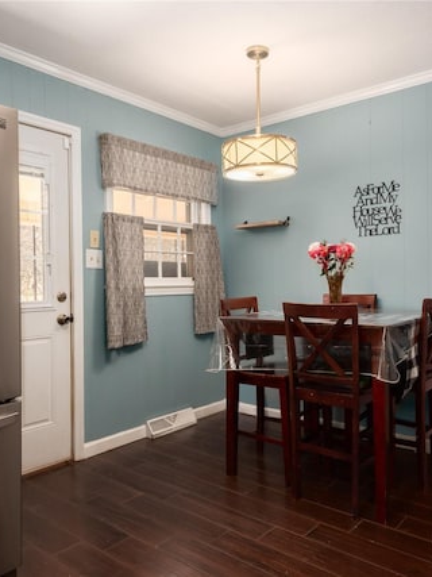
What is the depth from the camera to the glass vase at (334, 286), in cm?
299.2
